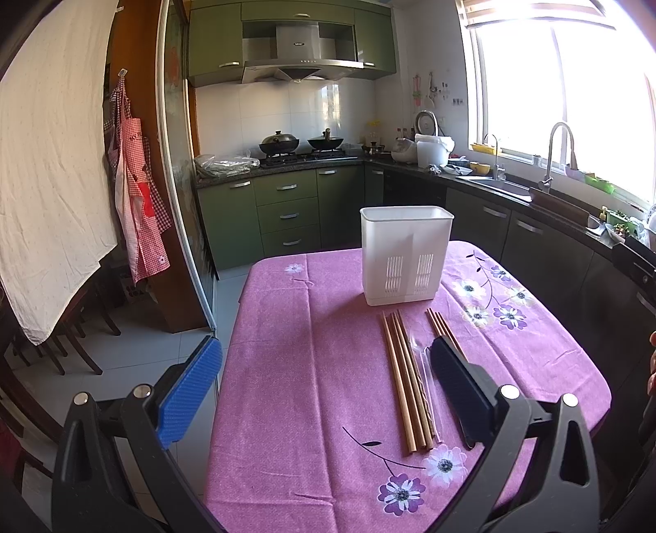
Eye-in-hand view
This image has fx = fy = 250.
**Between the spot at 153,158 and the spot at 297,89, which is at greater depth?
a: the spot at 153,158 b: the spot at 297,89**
b

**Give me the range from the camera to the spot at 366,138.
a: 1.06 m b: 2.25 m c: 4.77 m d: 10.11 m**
b

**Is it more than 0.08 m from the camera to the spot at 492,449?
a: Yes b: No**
b

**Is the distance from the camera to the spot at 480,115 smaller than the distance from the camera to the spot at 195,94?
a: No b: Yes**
b

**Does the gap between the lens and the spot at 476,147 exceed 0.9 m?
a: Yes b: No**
a

